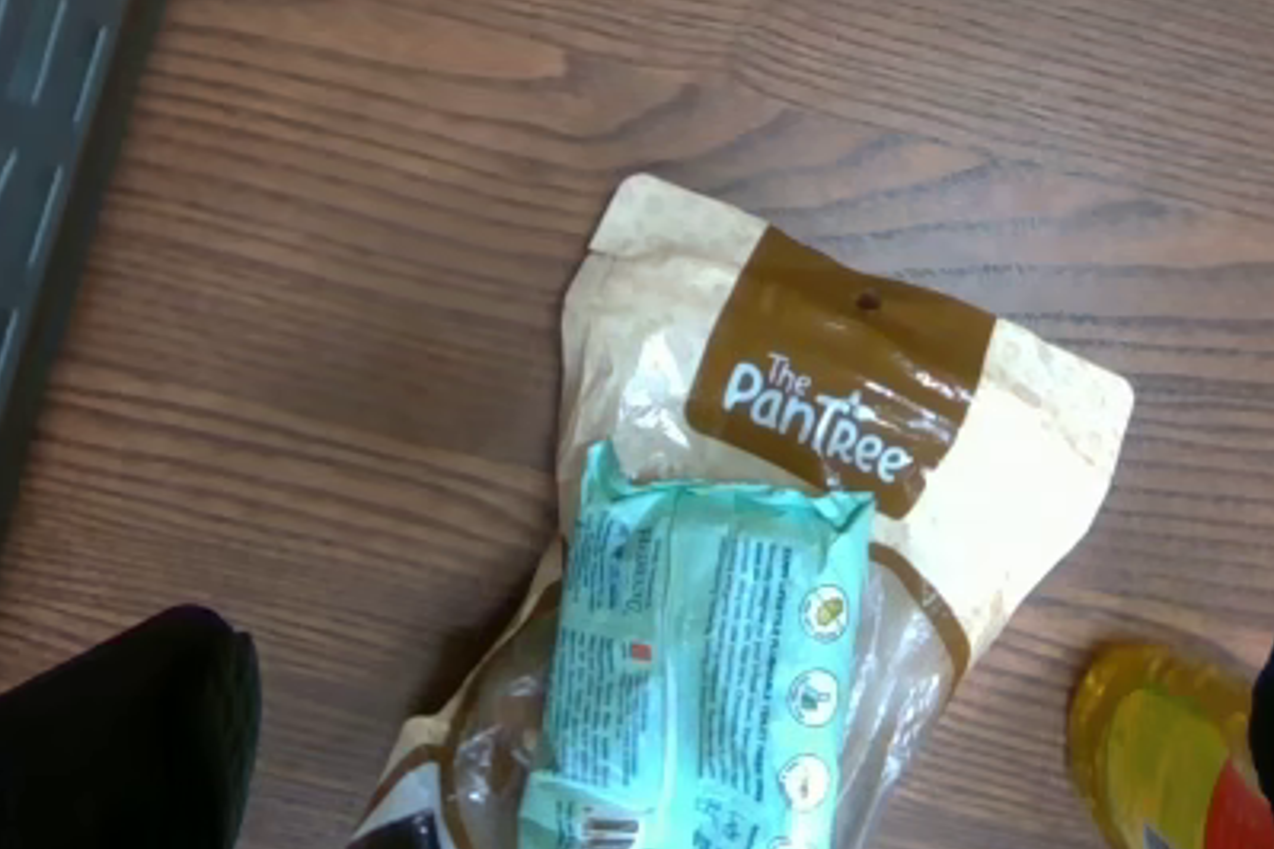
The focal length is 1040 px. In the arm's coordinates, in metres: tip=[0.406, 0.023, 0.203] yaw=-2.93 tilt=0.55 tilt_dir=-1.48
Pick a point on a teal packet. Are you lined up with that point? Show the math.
Teal packet: at (694, 710)
Spot straight below the gripper: (684, 499)
Gap right in the image ~ 0.003 m
Gap up in the image ~ -0.049 m
Image right, in the arm's axes = (cos(yaw), sin(yaw)) = (cos(-2.93), sin(-2.93)) = (-0.978, -0.210)
Image up, in the arm's axes = (-sin(yaw), cos(yaw)) = (0.210, -0.978)
Move = gap right * image right + gap up * image up = 0.003 * (-0.978, -0.210) + (-0.049) * (0.210, -0.978) = (-0.013, 0.047) m
New position = tip + move = (0.406, 0.023) + (-0.013, 0.047) = (0.393, 0.070) m
Length of the move = sqrt((-0.013)**2 + 0.047**2) = 0.049 m
Lined up (within 0.02 m)? 0.049 >= 0.02, so no
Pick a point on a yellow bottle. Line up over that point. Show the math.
Yellow bottle: at (1163, 710)
Spot straight below the gripper: (684, 499)
Gap right in the image ~ 0.125 m
Gap up in the image ~ -0.056 m
Image right, in the arm's axes = (cos(yaw), sin(yaw)) = (cos(-2.93), sin(-2.93)) = (-0.978, -0.210)
Image up, in the arm's axes = (-sin(yaw), cos(yaw)) = (0.210, -0.978)
Move = gap right * image right + gap up * image up = 0.125 * (-0.978, -0.210) + (-0.056) * (0.210, -0.978) = (-0.134, 0.029) m
New position = tip + move = (0.406, 0.023) + (-0.134, 0.029) = (0.272, 0.052) m
Length of the move = sqrt((-0.134)**2 + 0.029**2) = 0.137 m
Lined up before moving (within 0.02 m)? 0.137 >= 0.02, so no
